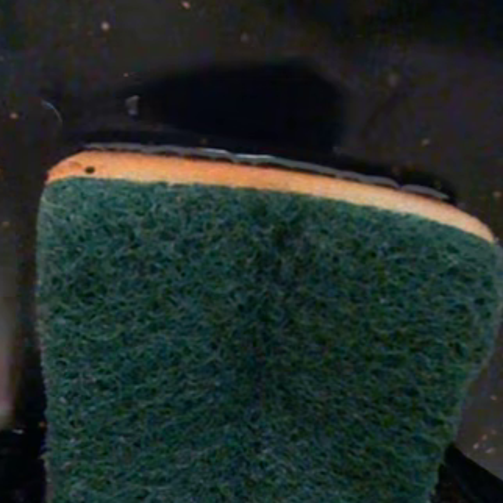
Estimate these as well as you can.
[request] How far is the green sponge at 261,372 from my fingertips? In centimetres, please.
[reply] The distance separating the green sponge at 261,372 from the fingertips is 2.9 centimetres.
